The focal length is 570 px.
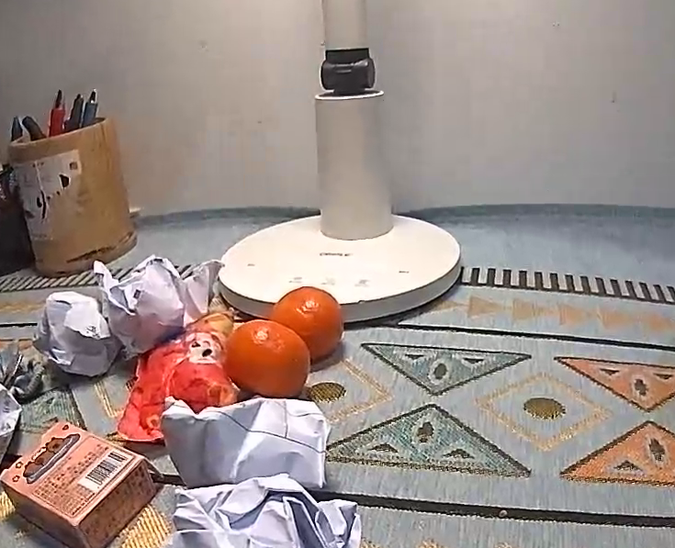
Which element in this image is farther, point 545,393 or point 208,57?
point 208,57

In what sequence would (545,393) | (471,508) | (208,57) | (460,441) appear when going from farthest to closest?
(208,57) → (545,393) → (460,441) → (471,508)

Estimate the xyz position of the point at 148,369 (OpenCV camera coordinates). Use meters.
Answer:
(-0.090, 0.042, 0.257)

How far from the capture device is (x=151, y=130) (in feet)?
1.588

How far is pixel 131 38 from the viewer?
0.451 meters

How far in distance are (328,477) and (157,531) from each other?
0.069 m

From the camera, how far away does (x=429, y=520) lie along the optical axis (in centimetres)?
18.2

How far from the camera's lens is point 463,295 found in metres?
0.340

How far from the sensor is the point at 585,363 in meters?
0.265

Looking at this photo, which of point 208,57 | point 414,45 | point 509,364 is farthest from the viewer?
point 208,57

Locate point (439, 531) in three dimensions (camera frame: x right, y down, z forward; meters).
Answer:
(0.035, 0.087, 0.176)

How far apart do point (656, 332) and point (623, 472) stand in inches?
5.03

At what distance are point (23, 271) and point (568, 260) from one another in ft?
1.545

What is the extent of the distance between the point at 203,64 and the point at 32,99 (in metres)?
0.191

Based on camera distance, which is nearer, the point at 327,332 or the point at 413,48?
the point at 327,332

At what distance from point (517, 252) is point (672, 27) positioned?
0.727 ft

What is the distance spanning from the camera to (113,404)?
0.878ft

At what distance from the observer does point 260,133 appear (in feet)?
1.523

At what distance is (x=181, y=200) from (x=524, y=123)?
29.9cm

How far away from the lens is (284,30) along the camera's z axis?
425 mm

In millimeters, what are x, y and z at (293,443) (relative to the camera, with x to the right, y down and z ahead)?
(-15, 56, 184)

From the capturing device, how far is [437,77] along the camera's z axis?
412 millimetres
